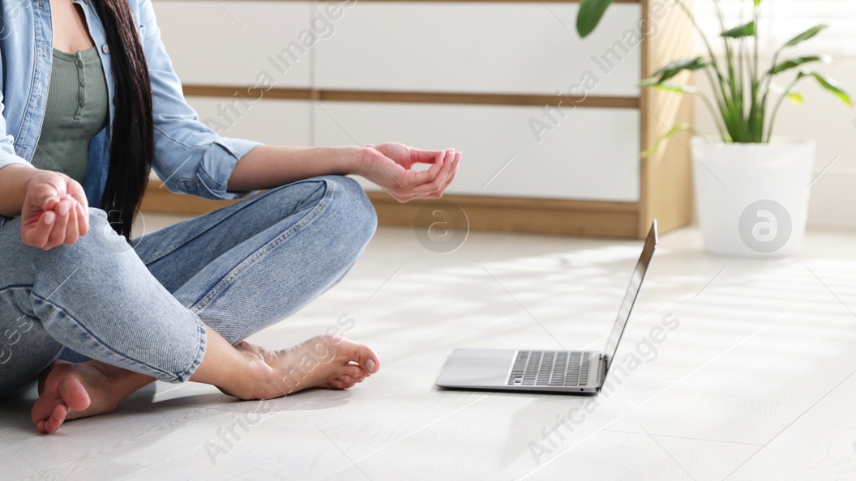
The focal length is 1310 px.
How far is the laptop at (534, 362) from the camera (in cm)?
176.3
